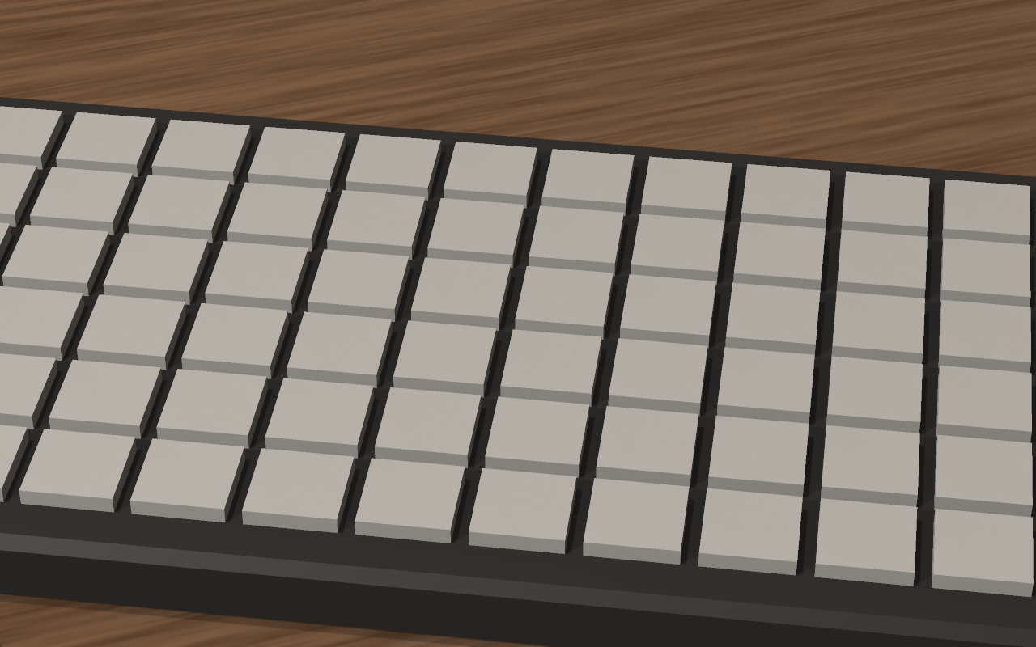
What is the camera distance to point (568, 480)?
479mm

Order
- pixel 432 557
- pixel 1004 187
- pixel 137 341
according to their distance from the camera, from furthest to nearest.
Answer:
pixel 1004 187
pixel 137 341
pixel 432 557

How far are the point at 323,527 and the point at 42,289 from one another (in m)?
0.082

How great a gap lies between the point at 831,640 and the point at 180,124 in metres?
0.180

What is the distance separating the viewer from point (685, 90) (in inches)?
23.69

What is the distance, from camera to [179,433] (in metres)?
0.490

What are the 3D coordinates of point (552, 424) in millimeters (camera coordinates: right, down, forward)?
(6, 17, 490)

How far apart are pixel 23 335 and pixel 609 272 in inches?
4.24

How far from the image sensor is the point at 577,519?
47.6cm

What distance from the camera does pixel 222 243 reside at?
536 mm

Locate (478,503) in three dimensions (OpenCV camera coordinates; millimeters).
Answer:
(-7, 30, 474)

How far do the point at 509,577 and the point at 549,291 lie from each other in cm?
7.3

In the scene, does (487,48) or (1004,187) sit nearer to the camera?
(1004,187)

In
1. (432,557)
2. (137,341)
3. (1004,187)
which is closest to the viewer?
(432,557)

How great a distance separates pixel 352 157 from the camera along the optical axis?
1.831 ft

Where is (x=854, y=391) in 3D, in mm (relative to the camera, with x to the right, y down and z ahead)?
(59, 12, 497)

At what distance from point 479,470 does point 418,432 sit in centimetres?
1.3

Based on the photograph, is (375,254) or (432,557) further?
(375,254)

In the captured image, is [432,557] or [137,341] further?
[137,341]

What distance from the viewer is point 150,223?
1.758ft

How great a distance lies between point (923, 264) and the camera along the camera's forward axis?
1.726 ft

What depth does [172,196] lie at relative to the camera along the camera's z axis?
54.3 cm

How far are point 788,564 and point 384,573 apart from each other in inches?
2.59
